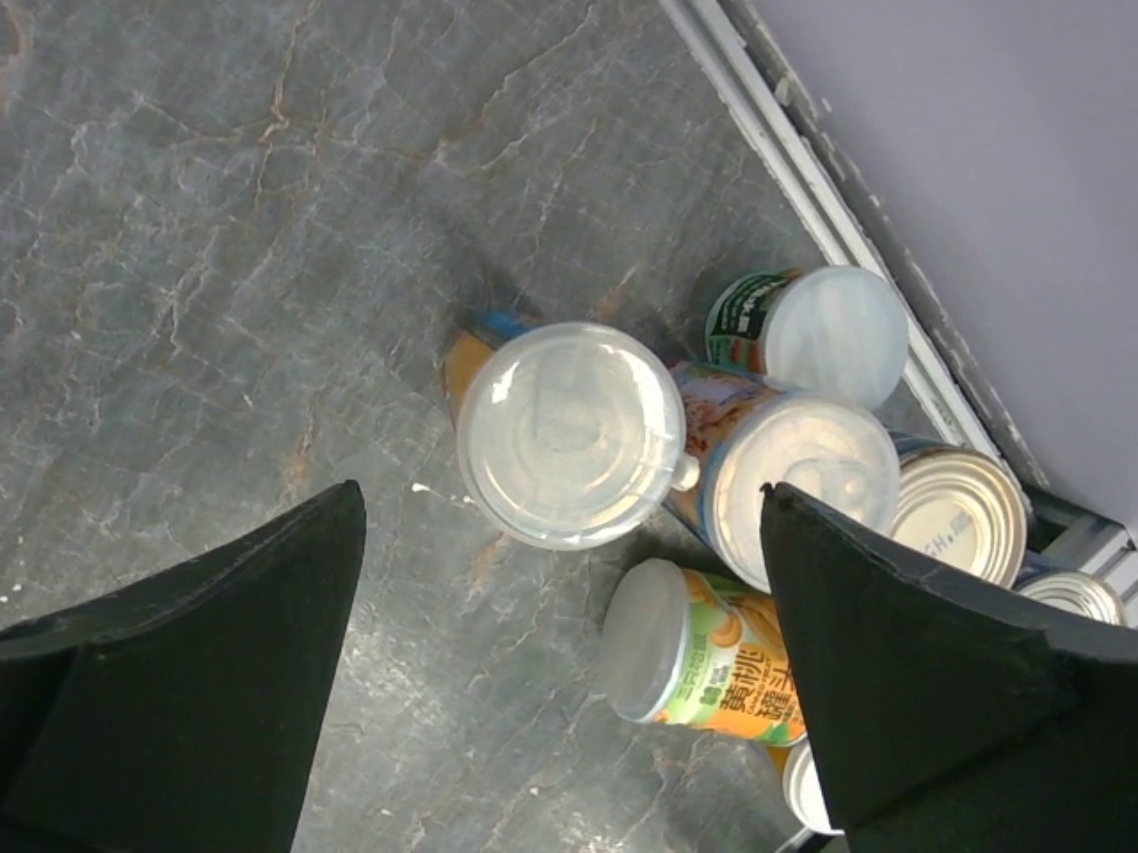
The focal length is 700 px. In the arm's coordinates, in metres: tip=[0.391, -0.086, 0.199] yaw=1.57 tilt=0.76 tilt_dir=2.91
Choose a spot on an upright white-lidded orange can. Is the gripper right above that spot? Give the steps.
Upright white-lidded orange can: at (569, 432)
Going straight down, the gripper lands at: (525, 462)
Gap right in the image ≈ 0.013 m
Gap up in the image ≈ 0.008 m
Image right, in the arm's axes = (cos(yaw), sin(yaw)) = (cos(1.57), sin(1.57)) = (0.001, 1.000)
Image up, in the arm's axes = (-sin(yaw), cos(yaw)) = (-1.000, 0.001)
Move = gap right * image right + gap up * image up = 0.013 * (0.001, 1.000) + 0.008 * (-1.000, 0.001) = (-0.008, 0.013) m
Goal = tip + move = (0.391, -0.086) + (-0.008, 0.013) = (0.383, -0.073) m
Length of the move = sqrt((-0.008)^2 + 0.013^2) = 0.015 m
Lined up (within 0.02 m)? 0.015 < 0.02, so yes
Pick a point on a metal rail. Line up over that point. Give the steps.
Metal rail: at (836, 198)
Going straight down, the gripper lands at: (525, 462)
Gap right in the image ≈ 0.216 m
Gap up in the image ≈ 0.111 m
Image right, in the arm's axes = (cos(yaw), sin(yaw)) = (cos(1.57), sin(1.57)) = (0.001, 1.000)
Image up, in the arm's axes = (-sin(yaw), cos(yaw)) = (-1.000, 0.001)
Move = gap right * image right + gap up * image up = 0.216 * (0.001, 1.000) + 0.111 * (-1.000, 0.001) = (-0.111, 0.216) m
Goal = tip + move = (0.391, -0.086) + (-0.111, 0.216) = (0.280, 0.130) m
Length of the move = sqrt((-0.111)^2 + 0.216^2) = 0.243 m
Already lined up (within 0.02 m)? 0.243 >= 0.02, so no
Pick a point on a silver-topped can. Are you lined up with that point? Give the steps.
Silver-topped can: at (959, 516)
Going straight down, the gripper lands at: (525, 462)
Gap right in the image ≈ 0.179 m
Gap up in the image ≈ -0.036 m
Image right, in the arm's axes = (cos(yaw), sin(yaw)) = (cos(1.57), sin(1.57)) = (0.001, 1.000)
Image up, in the arm's axes = (-sin(yaw), cos(yaw)) = (-1.000, 0.001)
Move = gap right * image right + gap up * image up = 0.179 * (0.001, 1.000) + (-0.036) * (-1.000, 0.001) = (0.036, 0.179) m
Goal = tip + move = (0.391, -0.086) + (0.036, 0.179) = (0.427, 0.093) m
Length of the move = sqrt(0.036^2 + 0.179^2) = 0.183 m
Lined up (within 0.02 m)? 0.183 >= 0.02, so no
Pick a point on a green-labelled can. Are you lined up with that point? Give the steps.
Green-labelled can: at (817, 331)
Going straight down, the gripper lands at: (525, 462)
Gap right in the image ≈ 0.134 m
Gap up in the image ≈ 0.035 m
Image right, in the arm's axes = (cos(yaw), sin(yaw)) = (cos(1.57), sin(1.57)) = (0.001, 1.000)
Image up, in the arm's axes = (-sin(yaw), cos(yaw)) = (-1.000, 0.001)
Move = gap right * image right + gap up * image up = 0.134 * (0.001, 1.000) + 0.035 * (-1.000, 0.001) = (-0.035, 0.134) m
Goal = tip + move = (0.391, -0.086) + (-0.035, 0.134) = (0.356, 0.048) m
Length of the move = sqrt((-0.035)^2 + 0.134^2) = 0.138 m
Lined up (within 0.02 m)? 0.138 >= 0.02, so no
